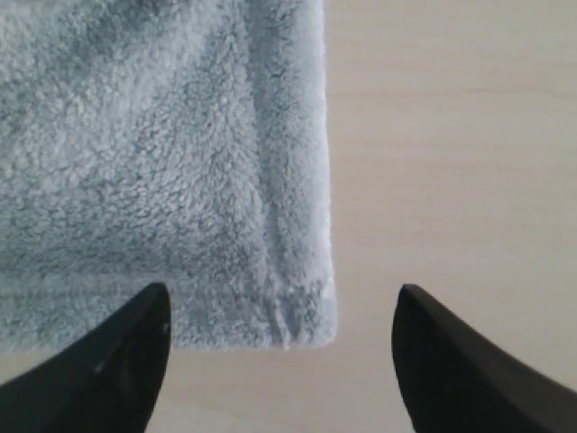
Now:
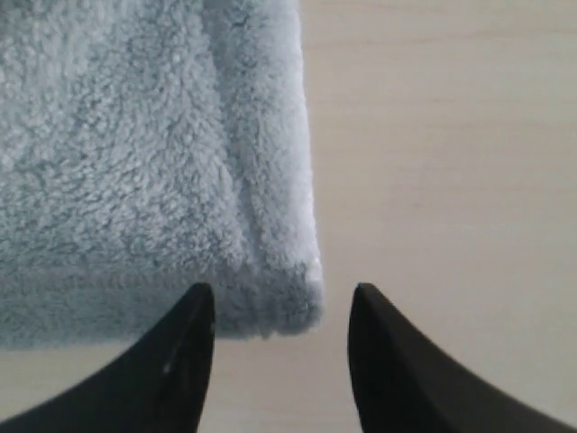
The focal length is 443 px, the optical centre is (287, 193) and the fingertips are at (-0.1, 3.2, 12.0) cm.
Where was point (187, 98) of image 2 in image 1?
[229, 133]
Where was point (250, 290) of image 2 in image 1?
[271, 303]
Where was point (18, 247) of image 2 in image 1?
[73, 254]
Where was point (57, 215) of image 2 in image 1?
[110, 227]
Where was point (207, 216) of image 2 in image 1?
[239, 234]
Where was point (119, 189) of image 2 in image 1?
[166, 207]
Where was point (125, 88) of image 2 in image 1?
[180, 123]
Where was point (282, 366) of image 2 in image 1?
[298, 377]
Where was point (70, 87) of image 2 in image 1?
[135, 120]
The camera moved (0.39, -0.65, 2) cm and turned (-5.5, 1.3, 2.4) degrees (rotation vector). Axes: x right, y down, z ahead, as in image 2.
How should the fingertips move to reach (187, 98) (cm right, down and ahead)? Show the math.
Match in image 1: (229, 133)
Lens distortion: small
With the camera's turn undone = (229, 133) rotated by (5.5, -1.3, -2.4) degrees = (214, 91)
Parallax in x = 214 - 187 = 27 px
Pixels from centre = 214 - 287 = -73 px
Depth = (focal length · move right - pixels from centre · move ahead) / parallax = (443 · 0.39 - (-73) · 2) / 27 = (172.77 - (-146)) / 27 = 318.77 / 27 = 11.8 cm
Right of the camera = (x - centre x) · depth / focal length = (187 - 287) · 11.8 / 443 = -2.7 cm
Down from the camera = (y - centre y) · depth / focal length = (98 - 193) · 11.8 / 443 = -2.5 cm
Offset = (right, down, depth) - fingertips = (-2.7, -2.5, 11.8) - (-0.1, 3.2, 12.0) = (-2.6, -5.7, -0.2) cm
Is that point where the fingertips would close? no
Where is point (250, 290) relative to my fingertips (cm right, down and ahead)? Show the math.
Match in image 1: (271, 303)
Lens distortion: small
With the camera's turn undone = (271, 303) rotated by (5.5, -1.3, -2.4) degrees = (265, 260)
Parallax in y = 260 - 290 = -30 px
Pixels from centre = 260 - 193 = 67 px
Depth = (focal length · move down - pixels from centre · move ahead) / parallax = (443 · (-0.65) - 67 · 2) / (-30) = (-287.95 - 134) / (-30) = -421.95 / (-30) = 14.1 cm
Right of the camera = (x - centre x) · depth / focal length = (250 - 287) · 14.1 / 443 = -1.2 cm
Down from the camera = (y - centre y) · depth / focal length = (290 - 193) · 14.1 / 443 = 3.1 cm
Offset = (right, down, depth) - fingertips = (-1.2, 3.1, 14.1) - (-0.1, 3.2, 12.0) = (-1.1, -0.1, 2.1) cm
Is that point where the fingertips would close? no
